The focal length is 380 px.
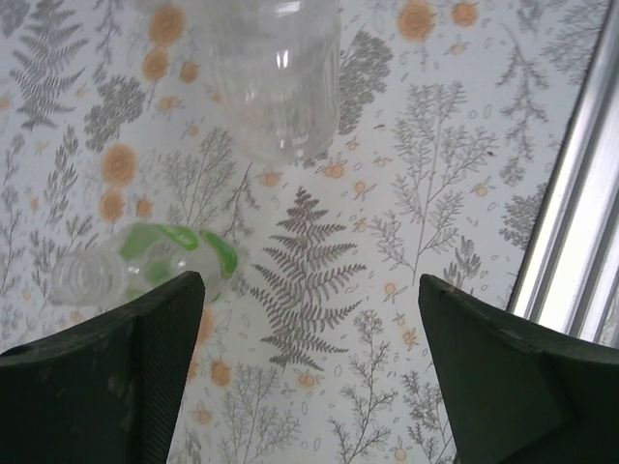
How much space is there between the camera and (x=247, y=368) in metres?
0.342

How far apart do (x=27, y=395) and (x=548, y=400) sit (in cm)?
9.2

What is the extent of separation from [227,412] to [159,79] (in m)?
0.325

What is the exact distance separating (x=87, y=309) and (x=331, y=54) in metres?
0.343

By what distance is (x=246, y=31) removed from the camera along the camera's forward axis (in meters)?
0.352

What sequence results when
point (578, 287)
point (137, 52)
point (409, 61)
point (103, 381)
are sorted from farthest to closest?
point (137, 52), point (409, 61), point (578, 287), point (103, 381)

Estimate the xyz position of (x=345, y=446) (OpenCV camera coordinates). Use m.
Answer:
(0.034, 0.181, 0.319)

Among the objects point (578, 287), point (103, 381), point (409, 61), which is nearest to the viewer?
point (103, 381)

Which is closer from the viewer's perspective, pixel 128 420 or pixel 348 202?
pixel 128 420

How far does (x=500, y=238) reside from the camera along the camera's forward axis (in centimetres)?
29.7

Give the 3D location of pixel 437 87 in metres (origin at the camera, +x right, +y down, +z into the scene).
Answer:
(0.109, -0.120, 0.311)

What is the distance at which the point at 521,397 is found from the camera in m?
0.079

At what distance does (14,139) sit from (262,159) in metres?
0.292

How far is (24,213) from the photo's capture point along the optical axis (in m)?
0.406

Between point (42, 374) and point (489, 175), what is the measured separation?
312 millimetres

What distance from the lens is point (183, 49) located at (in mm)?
367

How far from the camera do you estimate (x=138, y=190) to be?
37.3cm

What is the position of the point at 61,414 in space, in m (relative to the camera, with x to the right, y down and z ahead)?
(-0.045, 0.033, 0.069)

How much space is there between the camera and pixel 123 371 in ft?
0.293

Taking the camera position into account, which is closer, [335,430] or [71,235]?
[335,430]

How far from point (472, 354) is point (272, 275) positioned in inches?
9.77

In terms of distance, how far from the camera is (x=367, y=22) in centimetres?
32.6

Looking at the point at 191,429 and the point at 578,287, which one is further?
the point at 191,429
